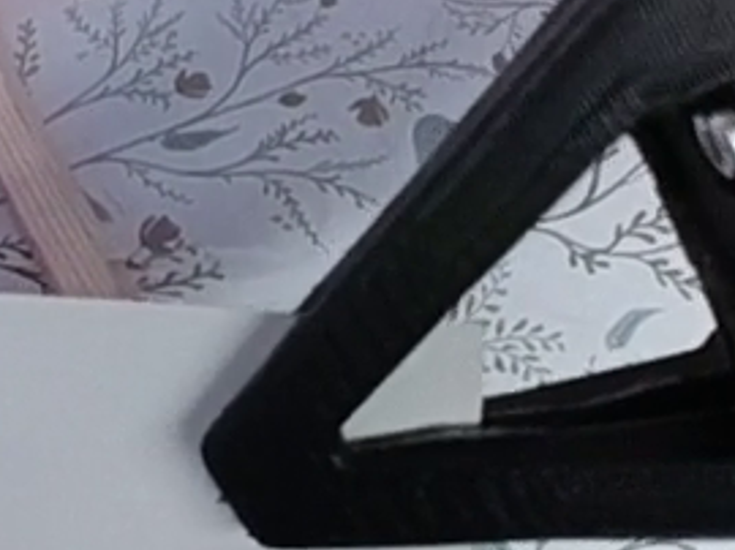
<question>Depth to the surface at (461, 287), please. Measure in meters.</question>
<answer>0.087 meters</answer>
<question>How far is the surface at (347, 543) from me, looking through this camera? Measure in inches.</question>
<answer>3.8 inches</answer>
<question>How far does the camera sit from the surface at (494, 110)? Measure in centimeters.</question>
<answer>8.2 centimeters</answer>
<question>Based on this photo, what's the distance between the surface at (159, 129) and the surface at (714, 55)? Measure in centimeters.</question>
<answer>22.0 centimeters</answer>
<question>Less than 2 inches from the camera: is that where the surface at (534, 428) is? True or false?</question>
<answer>False</answer>
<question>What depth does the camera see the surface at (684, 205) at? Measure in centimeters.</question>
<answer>8.5 centimeters</answer>
